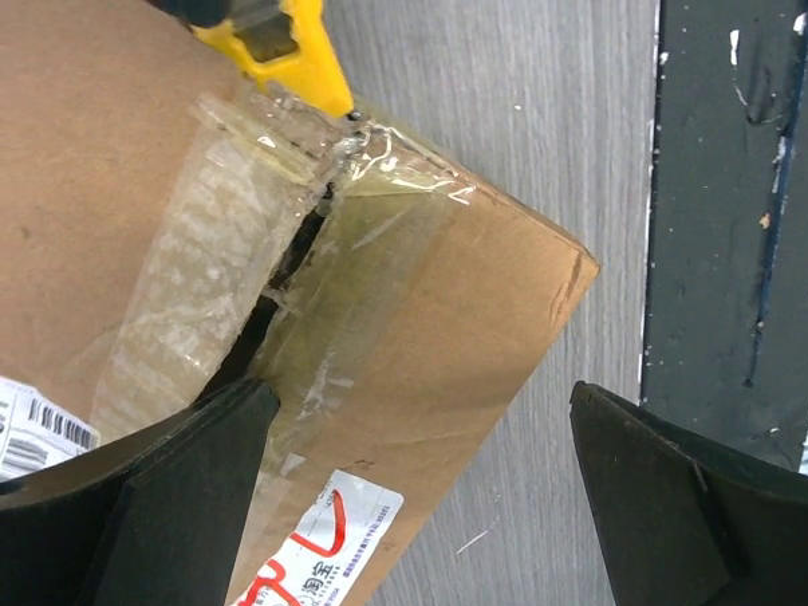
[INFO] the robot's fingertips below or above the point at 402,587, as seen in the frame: above
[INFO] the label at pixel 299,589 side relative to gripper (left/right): left
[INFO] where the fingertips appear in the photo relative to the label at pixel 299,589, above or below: above
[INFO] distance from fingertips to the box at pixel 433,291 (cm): 3
